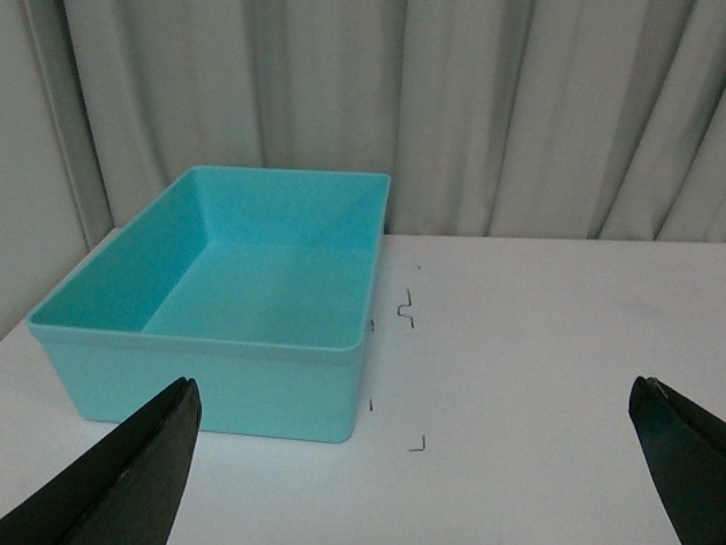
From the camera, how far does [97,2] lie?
1.710 feet

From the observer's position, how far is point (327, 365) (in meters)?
0.351

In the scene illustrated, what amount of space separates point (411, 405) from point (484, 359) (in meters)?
0.092

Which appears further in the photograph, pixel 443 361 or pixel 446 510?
pixel 443 361

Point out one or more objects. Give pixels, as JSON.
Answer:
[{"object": "turquoise bin", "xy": [245, 374]}]

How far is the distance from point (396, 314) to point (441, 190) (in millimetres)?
168

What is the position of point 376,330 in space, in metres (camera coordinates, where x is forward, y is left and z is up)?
(0.528, -0.013, -0.057)

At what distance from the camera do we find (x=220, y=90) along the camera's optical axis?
0.572 meters

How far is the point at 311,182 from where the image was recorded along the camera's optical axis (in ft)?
1.984

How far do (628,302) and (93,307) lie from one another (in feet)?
1.741

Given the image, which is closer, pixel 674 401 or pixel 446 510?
pixel 674 401

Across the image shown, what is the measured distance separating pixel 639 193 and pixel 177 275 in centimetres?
53.7

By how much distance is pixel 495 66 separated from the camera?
550 mm

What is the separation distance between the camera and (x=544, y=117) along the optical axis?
22.72 inches

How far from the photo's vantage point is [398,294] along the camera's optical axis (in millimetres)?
586

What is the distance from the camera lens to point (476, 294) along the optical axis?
0.590 m

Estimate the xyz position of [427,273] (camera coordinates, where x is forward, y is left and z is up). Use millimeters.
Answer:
(625, -75, -2)
